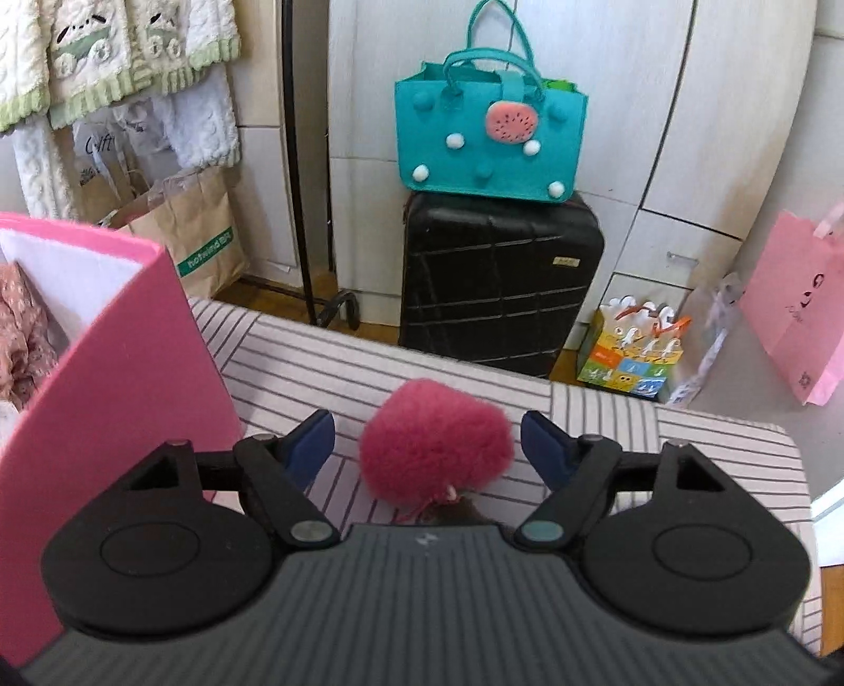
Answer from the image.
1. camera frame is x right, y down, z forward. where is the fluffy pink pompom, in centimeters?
(0.4, 4.4, 14.8)
